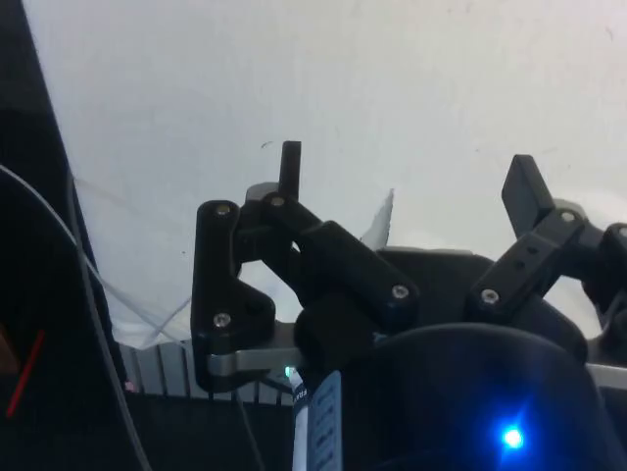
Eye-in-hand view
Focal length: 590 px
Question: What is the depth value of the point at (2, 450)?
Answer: 96.1 cm

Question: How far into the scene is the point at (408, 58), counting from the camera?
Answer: 56.5 cm

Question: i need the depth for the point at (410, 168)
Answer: 65.7 cm

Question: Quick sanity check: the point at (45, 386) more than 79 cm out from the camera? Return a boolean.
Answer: True

